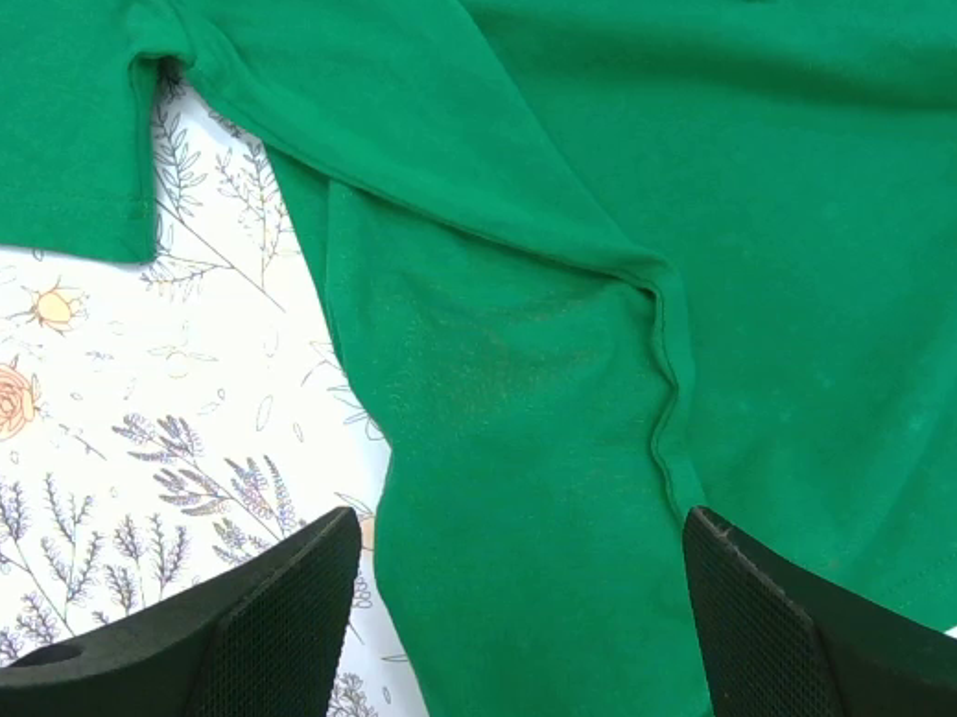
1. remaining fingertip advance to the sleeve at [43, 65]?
17.4 cm.
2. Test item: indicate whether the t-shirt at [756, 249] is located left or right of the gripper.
right
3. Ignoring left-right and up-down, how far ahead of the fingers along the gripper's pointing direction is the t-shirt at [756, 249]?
Around 12.1 cm forward.
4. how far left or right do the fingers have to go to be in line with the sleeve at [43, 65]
For the sleeve at [43, 65]: 16.7 cm left.
